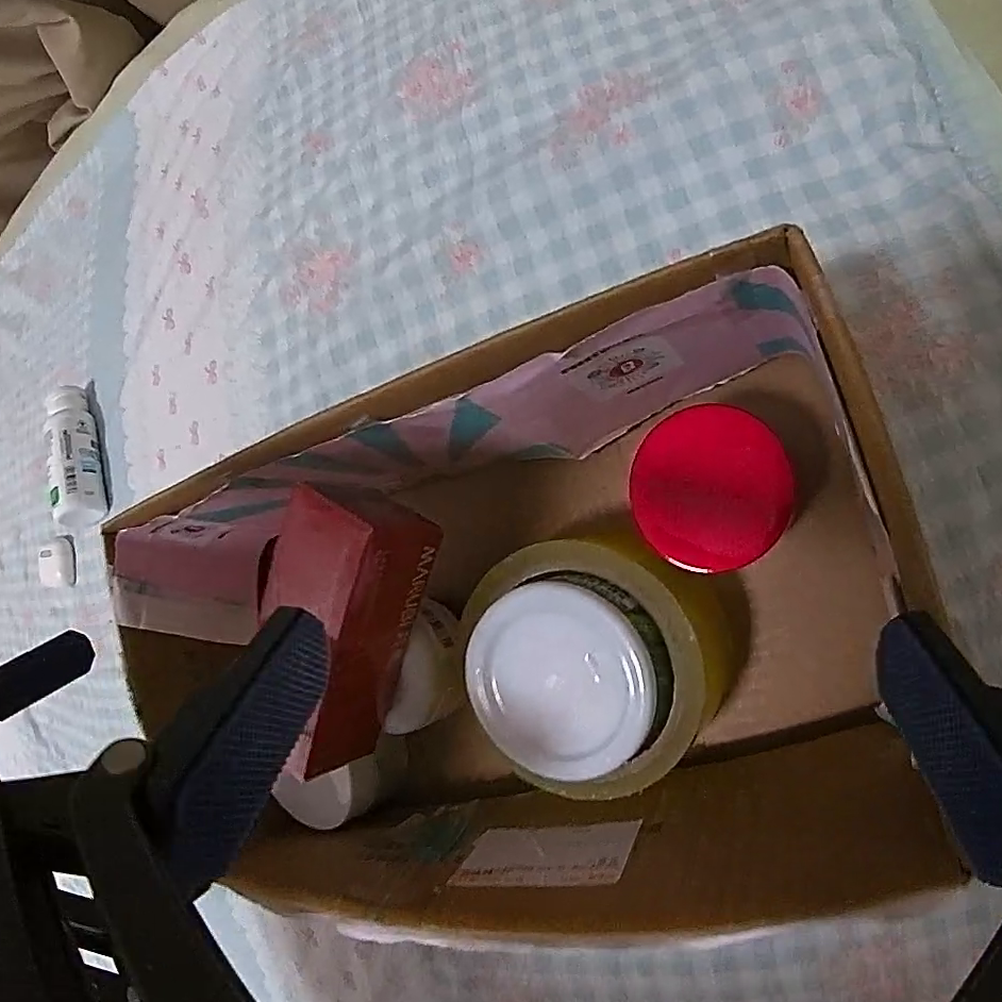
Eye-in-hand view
- Shifting my gaze from the yellow tape roll to the small white cap at (57, 558) in this shot, do my eyes move left or right?
- left
- From the camera's viewpoint, would 'go right of the red-capped jar' be a good hint for finding the white tube?
- no
- Which direction, left or right in the image, do you nudge the small white cap at (57, 558) to move it nearer the yellow tape roll?
- right
- Suppose you stand behind the camera facing the same way. Which shoulder, left or right, is the red-capped jar closer to?
- right
- Panning which way, left or right, would carry the white tube out of view before it ever reaches the centre?
- right
